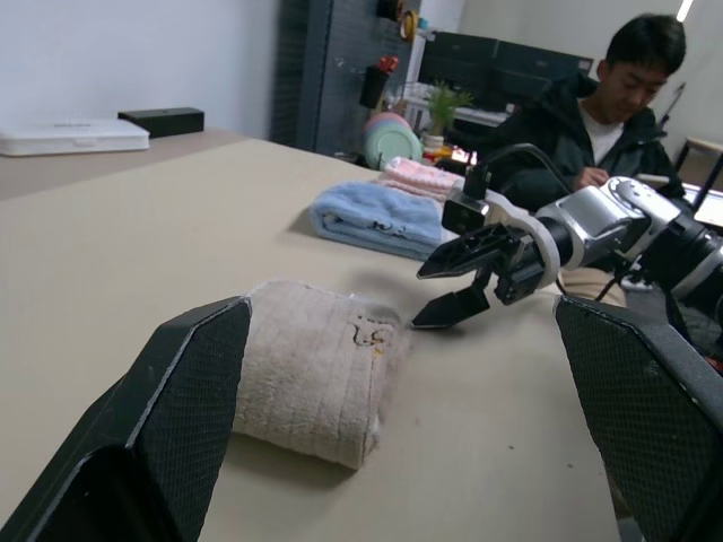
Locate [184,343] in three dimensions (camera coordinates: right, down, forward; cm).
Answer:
(-2.8, 1.2, 7.2)

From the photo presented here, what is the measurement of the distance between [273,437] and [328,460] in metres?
0.03

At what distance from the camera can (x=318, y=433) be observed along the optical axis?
8.61 inches

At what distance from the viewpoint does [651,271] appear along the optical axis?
0.39 m

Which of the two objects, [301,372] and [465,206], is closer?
[301,372]

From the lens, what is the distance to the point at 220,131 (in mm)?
887

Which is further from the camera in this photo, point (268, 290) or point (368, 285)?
point (368, 285)

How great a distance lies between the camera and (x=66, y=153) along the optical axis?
2.012 ft

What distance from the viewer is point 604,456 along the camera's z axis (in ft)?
0.26

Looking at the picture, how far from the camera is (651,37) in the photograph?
37.63 inches

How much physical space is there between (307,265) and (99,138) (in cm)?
42.5

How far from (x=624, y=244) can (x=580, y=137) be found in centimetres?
86.5

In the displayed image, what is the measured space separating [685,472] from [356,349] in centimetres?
22.0

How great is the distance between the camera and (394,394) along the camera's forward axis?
293 mm

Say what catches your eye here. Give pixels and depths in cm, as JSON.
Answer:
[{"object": "towel", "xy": [312, 367], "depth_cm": 25.0}, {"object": "seated person", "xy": [582, 117], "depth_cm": 113.0}]

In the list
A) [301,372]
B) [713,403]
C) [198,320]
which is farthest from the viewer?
[301,372]

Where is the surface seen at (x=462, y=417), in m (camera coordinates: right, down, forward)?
(0.066, 0.094, 0.286)

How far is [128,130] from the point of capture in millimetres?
686
